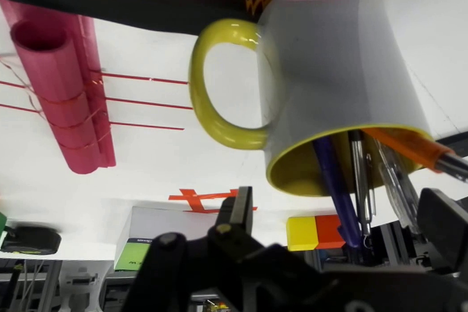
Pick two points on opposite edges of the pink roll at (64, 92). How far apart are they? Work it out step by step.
Physical size ~ 3.0 cm
Endpoints: (40, 103), (84, 84)
Size in the image = sqrt((84 - 40)**2 + (103 - 84)**2) = 48 px
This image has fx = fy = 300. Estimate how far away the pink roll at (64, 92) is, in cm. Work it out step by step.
Distance from the camera = focal length * physical size / size in the image = 300 * 3.0 / 48 = 18.8 cm
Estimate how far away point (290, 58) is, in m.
0.145
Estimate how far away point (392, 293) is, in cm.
7.9
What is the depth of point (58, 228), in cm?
49.9
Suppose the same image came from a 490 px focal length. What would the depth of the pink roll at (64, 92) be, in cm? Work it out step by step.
Distance from the camera = focal length * physical size / size in the image = 490 * 3.0 / 48 = 30.6 cm
